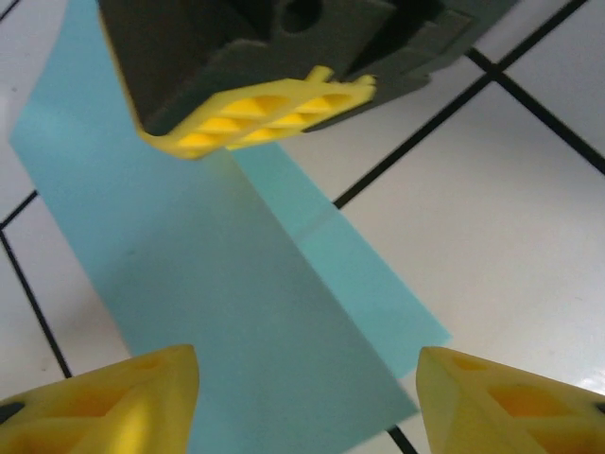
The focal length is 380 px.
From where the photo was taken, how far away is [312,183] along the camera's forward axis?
0.136 meters

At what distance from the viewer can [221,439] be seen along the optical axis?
133 mm

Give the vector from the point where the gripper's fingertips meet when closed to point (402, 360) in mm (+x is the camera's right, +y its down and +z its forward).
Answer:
(31, 8, 26)

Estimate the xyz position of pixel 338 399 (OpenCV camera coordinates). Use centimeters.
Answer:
(1.3, 5.6, 12.3)

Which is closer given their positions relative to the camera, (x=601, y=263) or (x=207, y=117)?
(x=207, y=117)

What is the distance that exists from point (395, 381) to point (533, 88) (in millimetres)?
104

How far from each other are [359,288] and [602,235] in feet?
0.240

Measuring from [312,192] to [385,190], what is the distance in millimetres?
26

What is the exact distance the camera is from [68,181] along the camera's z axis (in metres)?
0.170

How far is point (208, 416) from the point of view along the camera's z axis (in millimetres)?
135

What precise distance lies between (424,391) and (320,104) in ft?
0.235

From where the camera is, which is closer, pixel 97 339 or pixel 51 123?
pixel 97 339

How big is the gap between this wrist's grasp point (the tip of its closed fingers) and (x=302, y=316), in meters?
0.037

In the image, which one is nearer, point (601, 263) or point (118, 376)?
point (118, 376)

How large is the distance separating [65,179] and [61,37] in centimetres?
7.5

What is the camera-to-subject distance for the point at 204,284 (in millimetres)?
143

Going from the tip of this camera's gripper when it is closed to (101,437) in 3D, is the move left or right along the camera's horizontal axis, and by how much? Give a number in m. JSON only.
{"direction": "left", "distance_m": 0.032}

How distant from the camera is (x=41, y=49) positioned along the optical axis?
18.7 cm

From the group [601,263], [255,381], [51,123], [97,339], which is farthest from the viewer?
[51,123]

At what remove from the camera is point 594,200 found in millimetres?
110

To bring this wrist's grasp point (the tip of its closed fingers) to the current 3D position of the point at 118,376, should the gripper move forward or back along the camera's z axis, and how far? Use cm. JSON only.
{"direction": "back", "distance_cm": 2.0}

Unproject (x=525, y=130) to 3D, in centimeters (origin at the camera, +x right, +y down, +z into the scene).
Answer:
(7.2, -3.1, 11.8)

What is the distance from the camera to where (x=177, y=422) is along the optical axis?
0.081 m

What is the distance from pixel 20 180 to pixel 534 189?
8.59 inches

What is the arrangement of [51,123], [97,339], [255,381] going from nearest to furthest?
[255,381]
[97,339]
[51,123]

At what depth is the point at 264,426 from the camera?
129 millimetres

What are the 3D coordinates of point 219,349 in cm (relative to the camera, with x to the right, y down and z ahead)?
(-3.0, 4.4, 13.8)
